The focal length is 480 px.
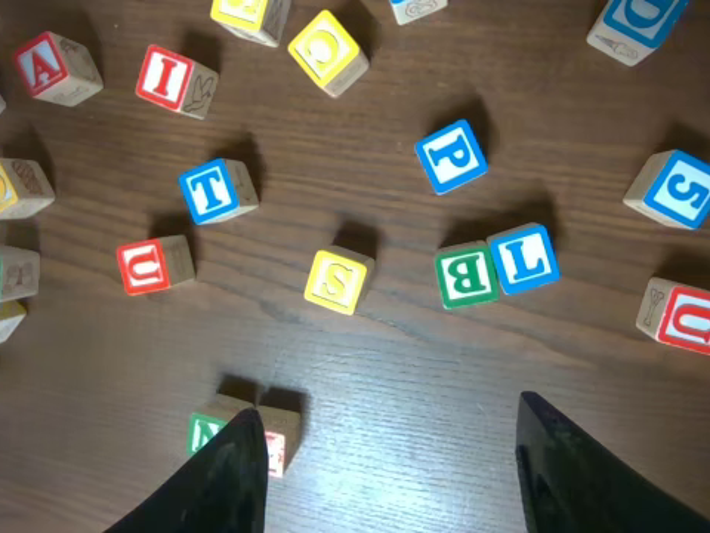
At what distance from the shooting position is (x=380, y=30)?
27.4 cm

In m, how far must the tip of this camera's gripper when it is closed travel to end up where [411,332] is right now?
0.20

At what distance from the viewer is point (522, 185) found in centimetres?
26.9

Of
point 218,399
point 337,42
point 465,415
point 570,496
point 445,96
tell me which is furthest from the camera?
point 218,399

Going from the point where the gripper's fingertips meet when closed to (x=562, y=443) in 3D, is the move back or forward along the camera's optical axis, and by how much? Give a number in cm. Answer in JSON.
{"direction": "back", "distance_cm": 2.4}

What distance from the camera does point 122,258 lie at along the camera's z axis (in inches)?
11.60

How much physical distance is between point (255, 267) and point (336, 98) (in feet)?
0.38

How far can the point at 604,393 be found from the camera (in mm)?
276

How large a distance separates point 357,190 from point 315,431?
15.9cm

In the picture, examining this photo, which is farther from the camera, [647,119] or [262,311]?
[262,311]

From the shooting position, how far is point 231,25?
0.26 meters

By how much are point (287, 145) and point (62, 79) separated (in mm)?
136

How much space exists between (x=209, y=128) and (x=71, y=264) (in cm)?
13.8

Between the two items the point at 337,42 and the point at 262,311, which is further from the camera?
the point at 262,311

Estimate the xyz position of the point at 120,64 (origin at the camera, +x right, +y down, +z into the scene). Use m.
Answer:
(-0.149, -0.129, 0.310)

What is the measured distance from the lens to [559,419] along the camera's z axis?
78 mm

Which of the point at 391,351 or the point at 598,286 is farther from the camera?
the point at 391,351

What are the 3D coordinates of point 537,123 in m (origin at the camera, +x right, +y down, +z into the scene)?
(0.103, -0.080, 0.263)

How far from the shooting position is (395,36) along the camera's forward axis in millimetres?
273

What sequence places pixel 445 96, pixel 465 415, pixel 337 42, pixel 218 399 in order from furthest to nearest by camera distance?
1. pixel 218 399
2. pixel 465 415
3. pixel 445 96
4. pixel 337 42

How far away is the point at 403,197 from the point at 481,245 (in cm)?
5.8

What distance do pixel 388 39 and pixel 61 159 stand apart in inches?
9.04

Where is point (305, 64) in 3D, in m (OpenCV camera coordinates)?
(-0.026, -0.107, 0.256)

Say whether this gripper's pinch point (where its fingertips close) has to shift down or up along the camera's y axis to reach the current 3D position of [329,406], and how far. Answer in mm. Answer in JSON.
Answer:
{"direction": "down", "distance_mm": 56}

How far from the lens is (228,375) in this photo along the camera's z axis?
32.5 cm

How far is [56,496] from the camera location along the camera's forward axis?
369 millimetres

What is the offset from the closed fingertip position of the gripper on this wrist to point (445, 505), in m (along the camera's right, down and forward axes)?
(0.055, 0.119, 0.211)
